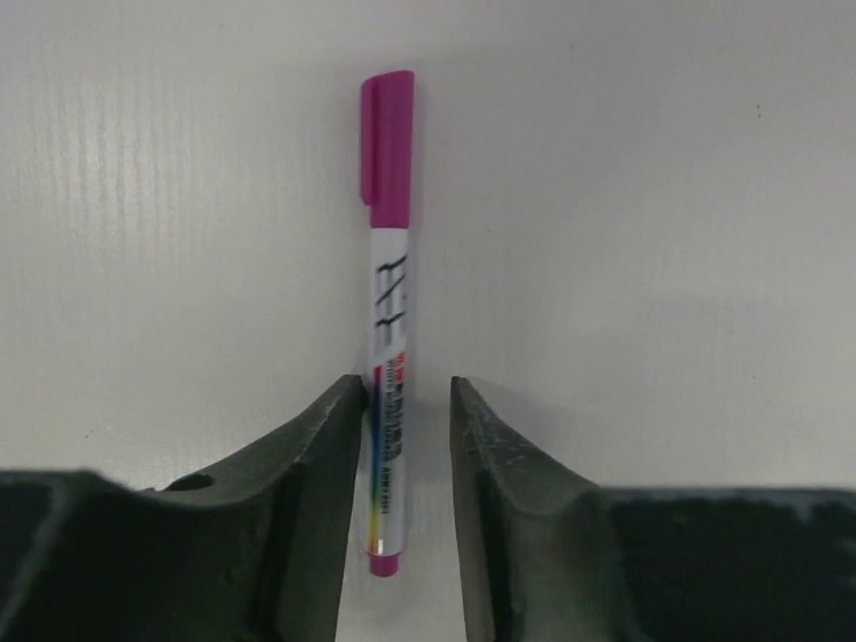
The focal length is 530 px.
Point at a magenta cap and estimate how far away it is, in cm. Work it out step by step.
Pixel: (388, 94)
Endpoints: (387, 74), (387, 228)
Size in pixels = 228 - 74 = 154 px
Physical size ≈ 4.0 cm
Depth = focal length × physical size / size in pixels = 530 × 4.0 / 154 = 13.8 cm
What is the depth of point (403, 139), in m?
0.139
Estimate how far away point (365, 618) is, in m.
0.161
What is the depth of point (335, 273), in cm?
14.9
